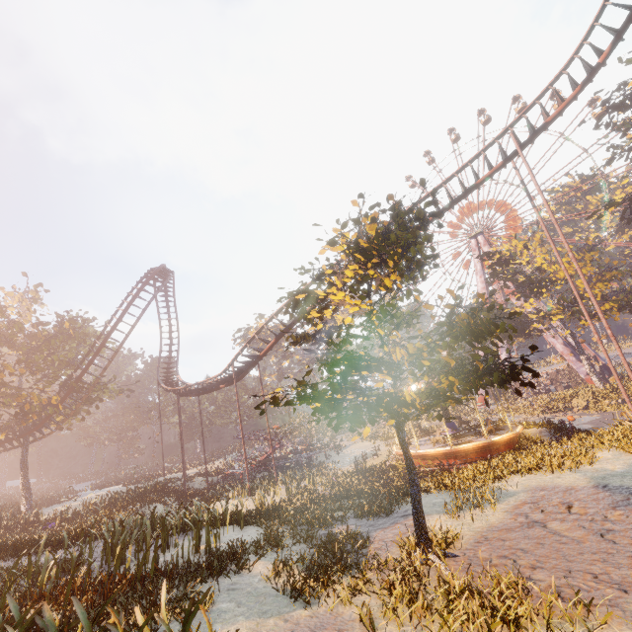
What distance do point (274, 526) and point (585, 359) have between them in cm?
3723

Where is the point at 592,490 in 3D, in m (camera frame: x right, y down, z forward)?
(7.23, 4.56, 8.27)

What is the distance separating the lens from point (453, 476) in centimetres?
1128

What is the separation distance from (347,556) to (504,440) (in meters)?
14.2

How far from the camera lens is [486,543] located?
6.82 m

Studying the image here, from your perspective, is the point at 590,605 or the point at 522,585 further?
the point at 522,585

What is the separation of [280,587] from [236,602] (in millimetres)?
798

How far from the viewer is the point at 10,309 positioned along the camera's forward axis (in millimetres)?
31391

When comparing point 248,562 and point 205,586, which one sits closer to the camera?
point 205,586

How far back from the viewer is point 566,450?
11.7 metres

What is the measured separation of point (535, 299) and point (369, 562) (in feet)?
165

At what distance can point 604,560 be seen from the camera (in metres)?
5.44

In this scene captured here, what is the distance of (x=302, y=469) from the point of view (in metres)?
28.2

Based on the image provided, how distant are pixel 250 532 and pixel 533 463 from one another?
32.9ft

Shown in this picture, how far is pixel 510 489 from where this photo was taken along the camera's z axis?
378 inches

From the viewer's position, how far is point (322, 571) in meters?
6.02

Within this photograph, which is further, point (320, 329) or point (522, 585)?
point (320, 329)

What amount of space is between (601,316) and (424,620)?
15951 mm

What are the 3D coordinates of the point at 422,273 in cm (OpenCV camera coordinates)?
(254, -103, 755)

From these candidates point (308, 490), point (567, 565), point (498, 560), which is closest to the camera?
point (567, 565)

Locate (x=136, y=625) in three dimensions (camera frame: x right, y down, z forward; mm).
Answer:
(-2869, 4956, 5059)

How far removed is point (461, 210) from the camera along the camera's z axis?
56500 millimetres

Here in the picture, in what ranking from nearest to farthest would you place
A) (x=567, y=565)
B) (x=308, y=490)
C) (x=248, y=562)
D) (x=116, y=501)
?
(x=567, y=565)
(x=248, y=562)
(x=308, y=490)
(x=116, y=501)
